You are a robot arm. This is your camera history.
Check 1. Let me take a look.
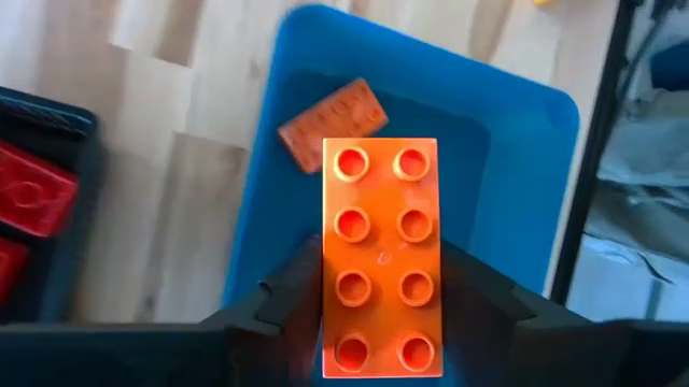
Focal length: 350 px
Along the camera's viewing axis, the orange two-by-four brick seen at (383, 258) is 9cm out.
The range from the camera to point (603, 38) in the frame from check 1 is 29cm.
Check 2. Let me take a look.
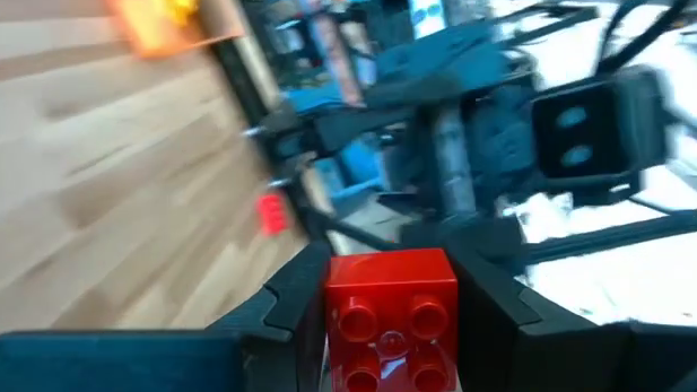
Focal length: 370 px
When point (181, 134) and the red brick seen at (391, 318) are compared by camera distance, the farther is point (181, 134).
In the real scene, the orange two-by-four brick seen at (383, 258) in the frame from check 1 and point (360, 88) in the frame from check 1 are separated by 15cm, point to point.
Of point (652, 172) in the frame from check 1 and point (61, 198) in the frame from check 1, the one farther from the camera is point (652, 172) in the frame from check 1.
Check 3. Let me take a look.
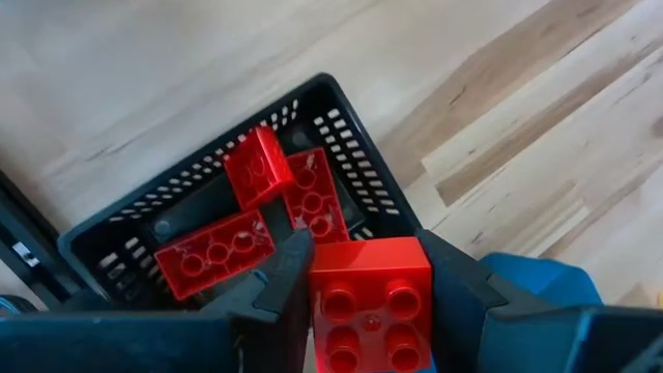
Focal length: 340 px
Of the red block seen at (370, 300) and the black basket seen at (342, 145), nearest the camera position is the red block.
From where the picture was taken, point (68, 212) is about 20cm away.
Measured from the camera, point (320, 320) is 9cm away.
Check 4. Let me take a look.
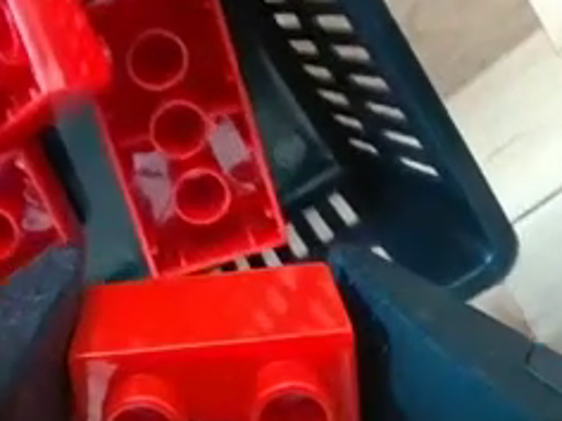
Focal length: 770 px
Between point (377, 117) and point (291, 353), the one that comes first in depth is point (291, 353).
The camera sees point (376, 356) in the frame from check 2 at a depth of 9cm.
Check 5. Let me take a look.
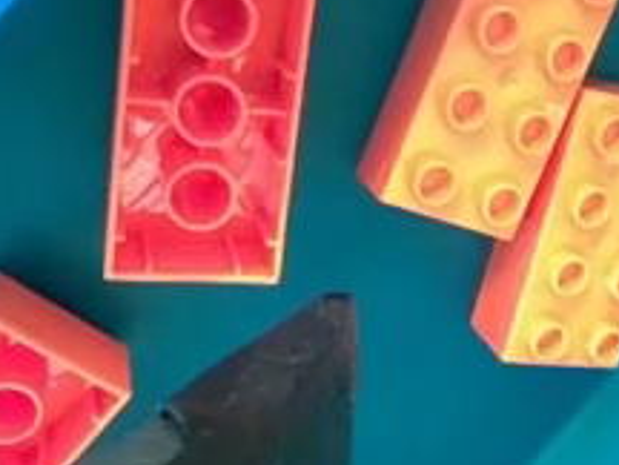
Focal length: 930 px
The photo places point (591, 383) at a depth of 24cm.
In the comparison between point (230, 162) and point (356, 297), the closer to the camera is point (230, 162).
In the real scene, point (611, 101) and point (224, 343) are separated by 10cm, point to point.
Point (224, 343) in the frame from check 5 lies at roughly 21cm from the camera.
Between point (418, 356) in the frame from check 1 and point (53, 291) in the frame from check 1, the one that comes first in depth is point (418, 356) in the frame from check 1.
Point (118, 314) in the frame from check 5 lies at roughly 21cm from the camera.
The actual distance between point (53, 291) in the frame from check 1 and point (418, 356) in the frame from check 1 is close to 22cm.
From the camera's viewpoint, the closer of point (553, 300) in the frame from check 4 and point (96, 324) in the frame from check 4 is point (96, 324) in the frame from check 4.
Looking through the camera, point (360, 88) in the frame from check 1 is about 22cm away.
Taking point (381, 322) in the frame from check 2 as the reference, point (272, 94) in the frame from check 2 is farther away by 68cm.
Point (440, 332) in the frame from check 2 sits 8cm from the camera.
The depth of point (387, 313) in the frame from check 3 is 9cm.
